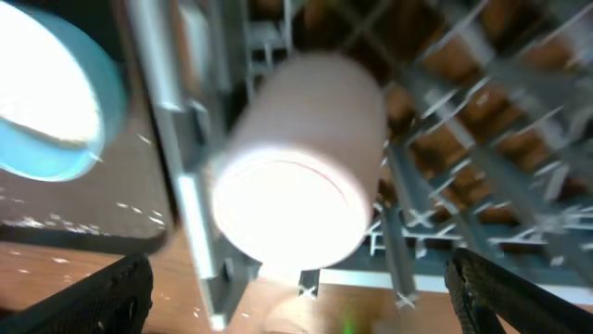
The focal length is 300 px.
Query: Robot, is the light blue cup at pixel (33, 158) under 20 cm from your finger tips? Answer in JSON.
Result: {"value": false}
